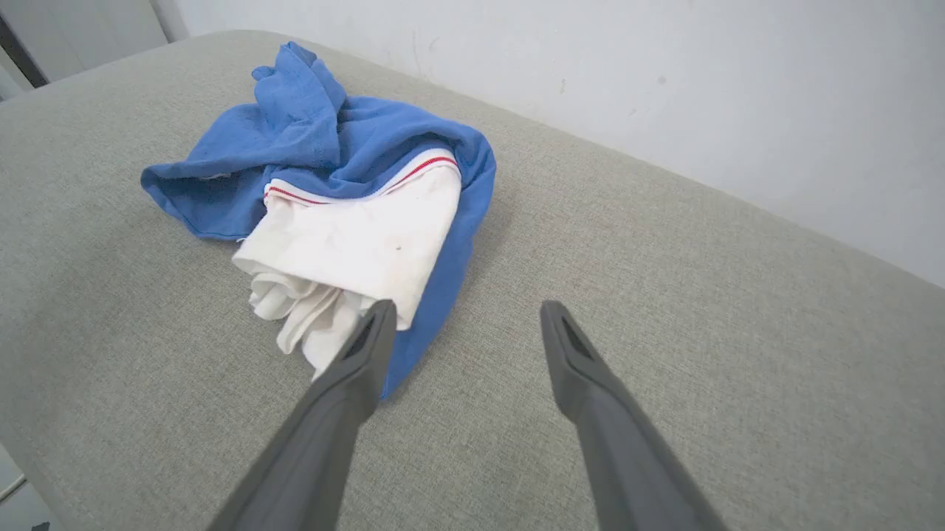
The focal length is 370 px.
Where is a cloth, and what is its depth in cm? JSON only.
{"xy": [336, 255], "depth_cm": 18.4}
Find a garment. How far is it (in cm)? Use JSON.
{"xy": [320, 139], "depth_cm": 24.7}
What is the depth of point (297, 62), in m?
0.307
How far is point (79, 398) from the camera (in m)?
0.191
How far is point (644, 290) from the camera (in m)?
0.246
